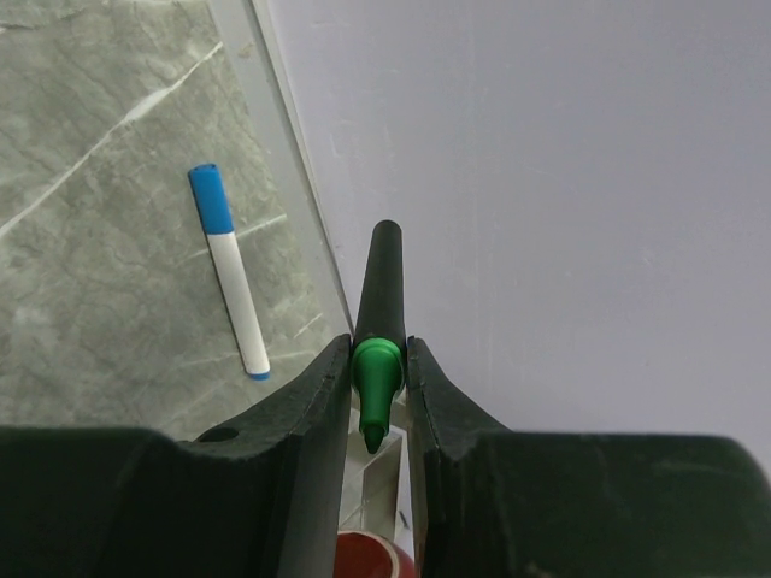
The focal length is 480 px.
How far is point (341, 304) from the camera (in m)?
0.38
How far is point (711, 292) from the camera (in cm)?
22.8
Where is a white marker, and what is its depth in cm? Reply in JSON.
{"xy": [205, 177], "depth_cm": 20.5}
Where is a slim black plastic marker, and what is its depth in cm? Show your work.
Position in the image: (378, 336)
Edges: (354, 337), (405, 337)
Size in pixels = 405 - 354 = 51 px
Real size ≈ 1.5 cm
Distance from the camera = focal length · real size / size in pixels = 480 · 1.5 / 51 = 14.1 cm
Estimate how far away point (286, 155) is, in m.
0.28
